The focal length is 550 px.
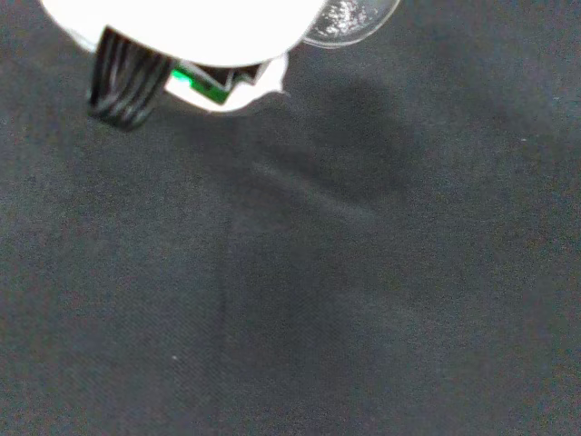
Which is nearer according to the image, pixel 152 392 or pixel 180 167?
pixel 152 392

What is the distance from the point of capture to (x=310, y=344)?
14.2cm

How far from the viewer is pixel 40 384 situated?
127mm

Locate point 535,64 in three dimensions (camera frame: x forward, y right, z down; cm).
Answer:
(19.6, 8.5, -5.4)

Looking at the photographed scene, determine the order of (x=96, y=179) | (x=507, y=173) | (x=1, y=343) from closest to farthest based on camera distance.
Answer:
(x=1, y=343)
(x=96, y=179)
(x=507, y=173)

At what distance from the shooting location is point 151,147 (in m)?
0.16

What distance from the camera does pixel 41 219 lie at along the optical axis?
0.469 feet

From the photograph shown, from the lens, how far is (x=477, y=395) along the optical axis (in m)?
0.14

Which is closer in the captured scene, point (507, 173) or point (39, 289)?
point (39, 289)

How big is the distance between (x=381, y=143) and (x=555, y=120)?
63mm

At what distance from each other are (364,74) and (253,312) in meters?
0.09

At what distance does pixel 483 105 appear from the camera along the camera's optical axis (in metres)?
0.18

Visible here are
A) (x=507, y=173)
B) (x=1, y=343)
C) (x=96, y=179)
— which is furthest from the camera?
(x=507, y=173)

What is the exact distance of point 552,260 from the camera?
16.5 cm

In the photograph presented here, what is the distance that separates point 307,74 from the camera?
177mm

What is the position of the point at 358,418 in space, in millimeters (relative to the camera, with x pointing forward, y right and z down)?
(136, 16, 49)

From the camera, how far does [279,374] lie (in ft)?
0.45

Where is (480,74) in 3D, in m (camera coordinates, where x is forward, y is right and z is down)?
(0.190, 0.064, -0.049)

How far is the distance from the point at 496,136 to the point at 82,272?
131 millimetres

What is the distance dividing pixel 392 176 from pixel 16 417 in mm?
116

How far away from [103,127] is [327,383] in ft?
0.30

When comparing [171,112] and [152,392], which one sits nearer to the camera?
[152,392]
